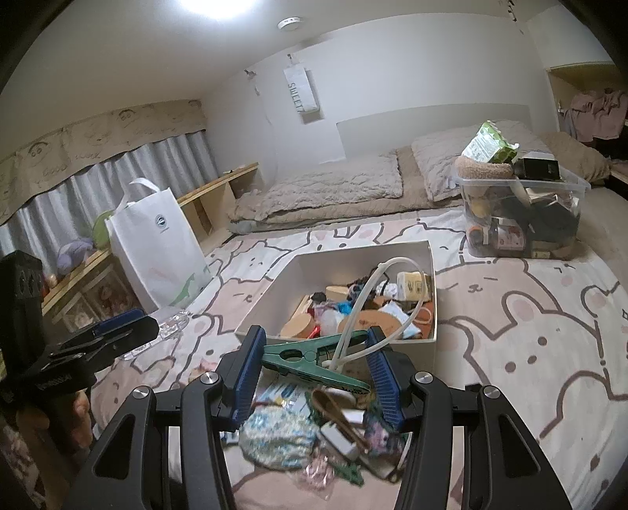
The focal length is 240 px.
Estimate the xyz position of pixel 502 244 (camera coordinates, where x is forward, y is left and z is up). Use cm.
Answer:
(45.9, -45.1, 6.1)

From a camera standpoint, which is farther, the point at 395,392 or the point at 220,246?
the point at 220,246

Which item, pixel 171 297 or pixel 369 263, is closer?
pixel 369 263

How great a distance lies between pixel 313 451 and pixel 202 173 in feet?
5.300

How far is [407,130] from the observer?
1.060 metres

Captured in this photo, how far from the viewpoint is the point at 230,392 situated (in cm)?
7.1

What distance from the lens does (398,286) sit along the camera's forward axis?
430 mm

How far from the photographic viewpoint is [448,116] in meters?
0.939

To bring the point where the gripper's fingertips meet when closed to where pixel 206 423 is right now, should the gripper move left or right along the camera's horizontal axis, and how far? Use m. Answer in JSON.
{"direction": "left", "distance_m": 0.033}

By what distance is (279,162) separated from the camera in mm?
1395

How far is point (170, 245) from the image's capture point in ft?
2.099

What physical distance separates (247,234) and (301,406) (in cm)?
97.0

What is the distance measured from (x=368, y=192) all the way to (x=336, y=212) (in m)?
0.158

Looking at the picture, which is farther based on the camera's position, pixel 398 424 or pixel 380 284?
pixel 380 284

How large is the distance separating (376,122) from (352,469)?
1379 mm

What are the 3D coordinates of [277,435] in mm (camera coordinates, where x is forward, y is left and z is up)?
(264, 52, -220)

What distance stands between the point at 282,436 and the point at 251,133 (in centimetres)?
156.3

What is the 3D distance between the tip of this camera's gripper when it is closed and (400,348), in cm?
17.1

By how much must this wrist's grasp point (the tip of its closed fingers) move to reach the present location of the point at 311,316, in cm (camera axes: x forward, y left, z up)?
(29.9, 0.9, -4.7)

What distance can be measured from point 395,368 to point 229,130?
5.581 feet

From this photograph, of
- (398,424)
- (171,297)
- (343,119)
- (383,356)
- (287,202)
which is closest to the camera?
(398,424)

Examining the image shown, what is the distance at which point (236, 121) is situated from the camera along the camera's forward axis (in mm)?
1295

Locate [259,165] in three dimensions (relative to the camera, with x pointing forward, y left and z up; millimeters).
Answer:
(1445, 370, 680)

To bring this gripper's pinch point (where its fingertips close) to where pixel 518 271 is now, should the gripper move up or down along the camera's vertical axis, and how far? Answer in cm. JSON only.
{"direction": "up", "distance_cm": 3.2}

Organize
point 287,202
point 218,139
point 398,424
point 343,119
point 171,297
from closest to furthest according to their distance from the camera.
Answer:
point 398,424 < point 171,297 < point 287,202 < point 343,119 < point 218,139

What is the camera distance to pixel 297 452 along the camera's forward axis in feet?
0.812

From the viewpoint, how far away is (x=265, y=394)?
350 millimetres
